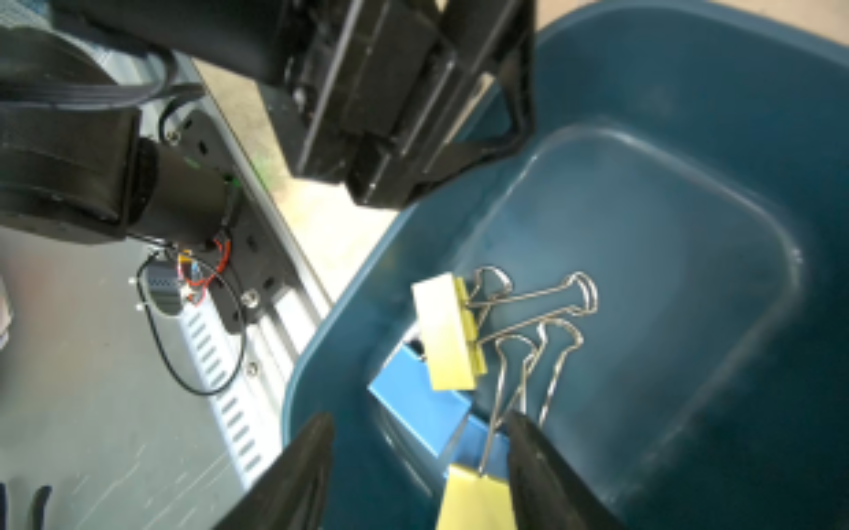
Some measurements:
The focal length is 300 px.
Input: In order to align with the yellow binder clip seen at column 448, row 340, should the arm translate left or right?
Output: My answer: right.
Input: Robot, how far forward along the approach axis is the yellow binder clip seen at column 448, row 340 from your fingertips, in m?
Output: About 0.05 m, forward only.
